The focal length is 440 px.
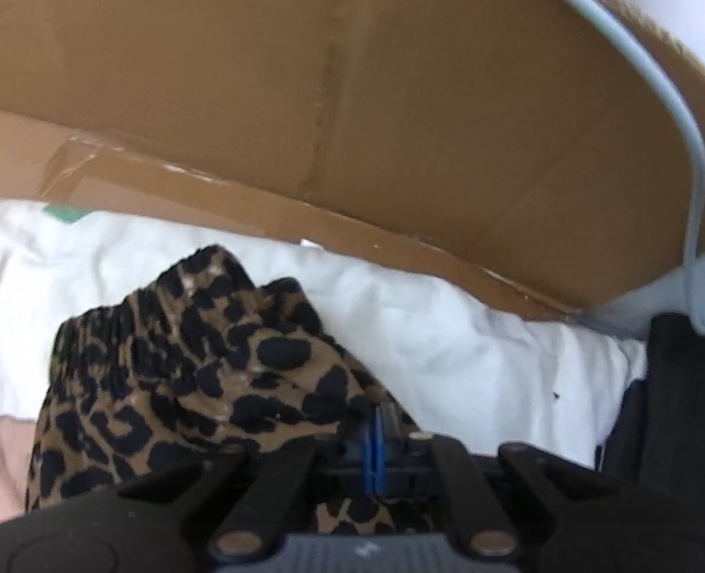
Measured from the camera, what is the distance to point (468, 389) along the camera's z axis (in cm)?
25.3

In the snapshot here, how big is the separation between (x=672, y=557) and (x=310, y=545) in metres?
0.057

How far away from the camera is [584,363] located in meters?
0.277

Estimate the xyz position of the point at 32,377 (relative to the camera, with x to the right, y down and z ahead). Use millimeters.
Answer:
(-200, 53, 209)

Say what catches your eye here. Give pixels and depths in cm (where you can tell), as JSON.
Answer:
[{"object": "white bed sheet", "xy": [459, 346], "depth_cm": 26.1}, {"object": "leopard-print garment", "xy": [185, 369]}, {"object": "large brown cardboard box", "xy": [313, 77]}, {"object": "grey cable", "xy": [687, 124]}]

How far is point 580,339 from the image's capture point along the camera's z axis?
0.937 feet

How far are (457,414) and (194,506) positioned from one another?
20.6 cm

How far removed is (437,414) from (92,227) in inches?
9.99

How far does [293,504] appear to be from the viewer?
0.231 ft

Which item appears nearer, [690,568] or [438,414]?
[690,568]

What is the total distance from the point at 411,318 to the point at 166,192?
20.2 cm

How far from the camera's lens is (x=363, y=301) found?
10.61 inches

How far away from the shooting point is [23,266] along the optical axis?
0.230 m

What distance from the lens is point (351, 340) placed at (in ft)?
0.846

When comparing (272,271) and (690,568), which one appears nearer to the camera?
(690,568)

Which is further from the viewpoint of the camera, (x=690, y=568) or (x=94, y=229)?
(x=94, y=229)

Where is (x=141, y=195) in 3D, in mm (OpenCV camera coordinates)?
(-160, -70, 294)

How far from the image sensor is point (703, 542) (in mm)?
42
